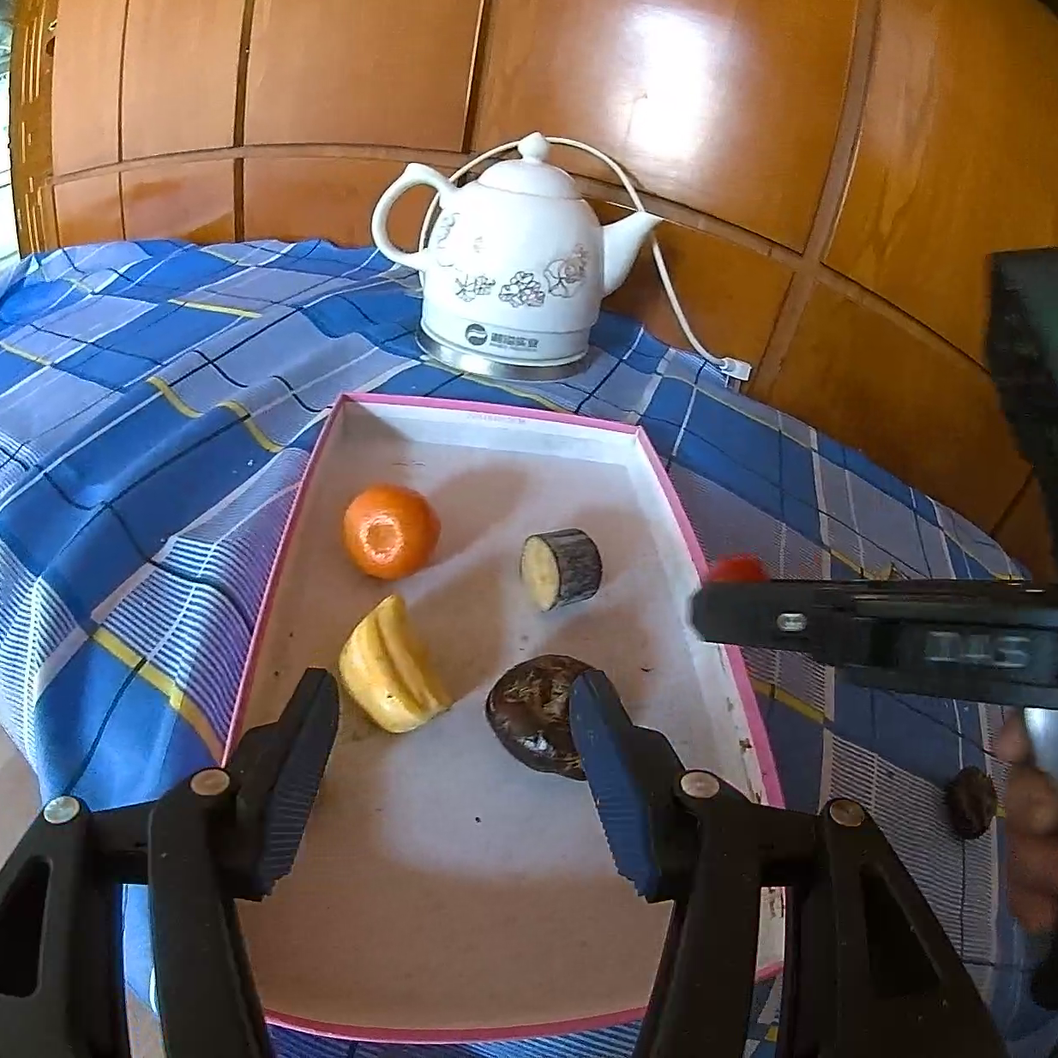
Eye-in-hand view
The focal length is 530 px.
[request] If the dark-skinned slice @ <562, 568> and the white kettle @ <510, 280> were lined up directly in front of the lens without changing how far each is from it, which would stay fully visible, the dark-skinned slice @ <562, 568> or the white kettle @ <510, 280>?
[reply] the dark-skinned slice
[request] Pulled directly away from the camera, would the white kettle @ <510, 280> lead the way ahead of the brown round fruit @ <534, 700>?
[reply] yes
